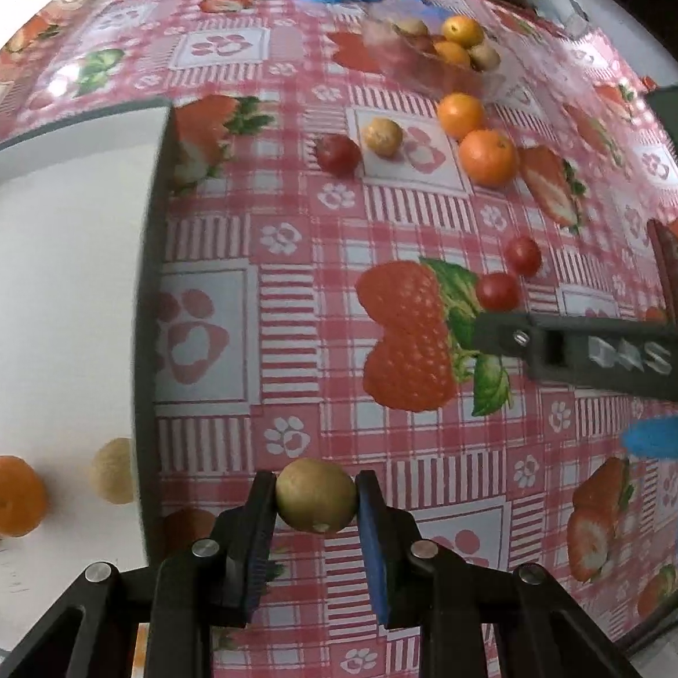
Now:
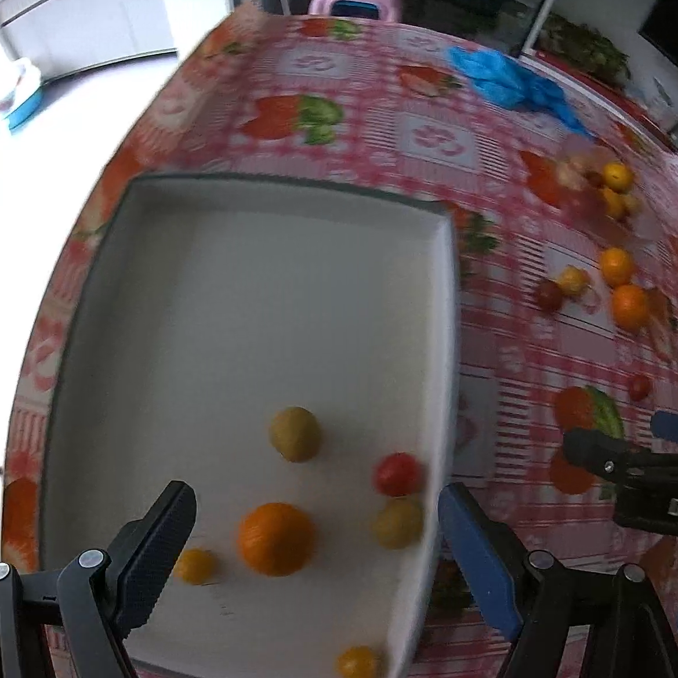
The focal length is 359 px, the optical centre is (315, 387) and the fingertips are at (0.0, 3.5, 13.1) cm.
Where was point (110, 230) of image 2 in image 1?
out of view
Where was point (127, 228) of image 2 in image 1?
out of view
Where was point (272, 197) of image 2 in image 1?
[22, 156]
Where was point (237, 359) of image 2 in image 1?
out of view
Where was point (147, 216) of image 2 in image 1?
out of view
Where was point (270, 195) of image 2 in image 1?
[20, 155]
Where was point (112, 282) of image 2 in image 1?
out of view
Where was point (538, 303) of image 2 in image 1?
[323, 167]
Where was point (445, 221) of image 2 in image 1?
[165, 110]
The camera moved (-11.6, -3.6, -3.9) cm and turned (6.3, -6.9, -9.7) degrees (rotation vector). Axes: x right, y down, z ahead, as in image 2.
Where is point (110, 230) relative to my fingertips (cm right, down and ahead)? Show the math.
Same point in image 1: out of view, so can't triangulate
Depth ~ 18.2 cm
Right of the camera ~ -12.8 cm
Down from the camera ~ -9.8 cm
Offset = (right, down, depth) - fingertips = (-12.8, -9.8, 18.2) - (0.0, 3.5, 13.1) = (-12.8, -13.3, 5.1) cm
Would closing now pinch that exact spot? no
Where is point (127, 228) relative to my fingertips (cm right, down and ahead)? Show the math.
Same point in image 1: out of view, so can't triangulate
Depth ~ 19.8 cm
Right of the camera ~ -12.5 cm
Down from the camera ~ -10.5 cm
Offset = (right, down, depth) - fingertips = (-12.5, -10.5, 19.8) - (0.0, 3.5, 13.1) = (-12.5, -14.0, 6.7) cm
Would closing now pinch that exact spot? no
